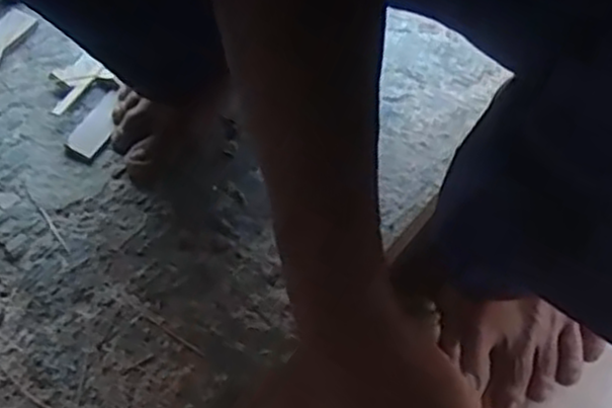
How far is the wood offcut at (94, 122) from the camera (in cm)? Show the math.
Opposite edges: (117, 94), (67, 152)
Actual span ~ 6.6 cm
Apparent span = sqrt((117 - 67)**2 + (152 - 94)**2) = 77 px
Focal length ~ 780 px
Depth = focal length * actual span / apparent span = 780 * 6.6 / 77 = 66.9 cm
